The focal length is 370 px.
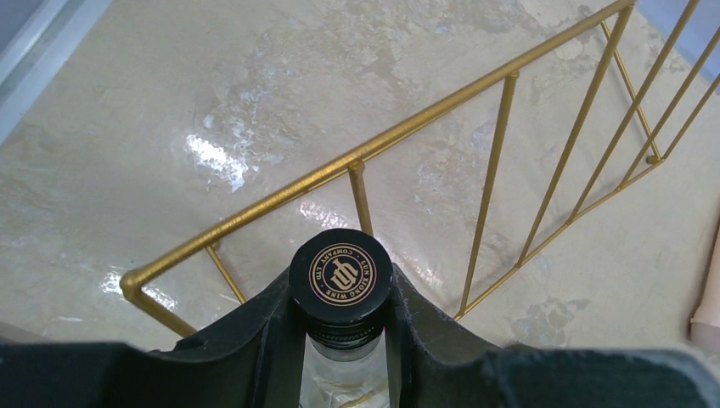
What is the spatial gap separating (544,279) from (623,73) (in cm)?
28.0

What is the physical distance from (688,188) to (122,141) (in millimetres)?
673

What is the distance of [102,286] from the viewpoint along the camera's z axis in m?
0.288

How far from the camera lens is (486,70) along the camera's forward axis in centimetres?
39.8

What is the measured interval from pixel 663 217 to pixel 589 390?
586 mm

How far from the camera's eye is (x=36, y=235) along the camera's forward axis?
0.275 meters

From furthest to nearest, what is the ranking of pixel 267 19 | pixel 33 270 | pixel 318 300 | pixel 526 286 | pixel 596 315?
pixel 596 315
pixel 526 286
pixel 267 19
pixel 33 270
pixel 318 300

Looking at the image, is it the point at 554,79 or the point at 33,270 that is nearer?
the point at 33,270

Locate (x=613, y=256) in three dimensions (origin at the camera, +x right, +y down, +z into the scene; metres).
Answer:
(0.310, 0.061, 0.452)

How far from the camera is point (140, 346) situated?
29.8 cm

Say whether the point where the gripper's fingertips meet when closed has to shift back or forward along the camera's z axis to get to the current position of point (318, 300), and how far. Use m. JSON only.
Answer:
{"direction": "back", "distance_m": 0.044}

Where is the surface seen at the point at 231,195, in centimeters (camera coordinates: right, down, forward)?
(-11.7, -1.1, 31.8)

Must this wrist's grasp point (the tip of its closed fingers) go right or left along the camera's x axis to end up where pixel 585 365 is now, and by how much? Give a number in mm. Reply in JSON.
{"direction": "right", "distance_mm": 28}

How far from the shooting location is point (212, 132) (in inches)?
12.36

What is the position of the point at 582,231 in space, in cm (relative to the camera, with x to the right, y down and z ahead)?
(26.2, 2.9, 43.8)

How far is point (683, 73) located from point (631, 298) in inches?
12.52

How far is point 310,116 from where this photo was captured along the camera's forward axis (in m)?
0.339

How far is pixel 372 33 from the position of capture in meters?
0.358

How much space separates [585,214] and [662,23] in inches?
11.40

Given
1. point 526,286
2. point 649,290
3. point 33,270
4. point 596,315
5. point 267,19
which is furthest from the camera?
point 649,290

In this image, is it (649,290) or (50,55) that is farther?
(649,290)

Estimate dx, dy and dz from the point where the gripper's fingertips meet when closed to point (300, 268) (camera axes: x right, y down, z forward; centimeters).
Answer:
(-1.0, -0.7, -4.5)

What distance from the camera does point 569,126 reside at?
0.432 metres

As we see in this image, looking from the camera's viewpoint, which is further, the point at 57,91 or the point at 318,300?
the point at 57,91

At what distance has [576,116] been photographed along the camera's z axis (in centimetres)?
43.5

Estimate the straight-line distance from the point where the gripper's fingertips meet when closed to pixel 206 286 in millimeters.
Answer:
212

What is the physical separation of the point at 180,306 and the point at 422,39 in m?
0.342
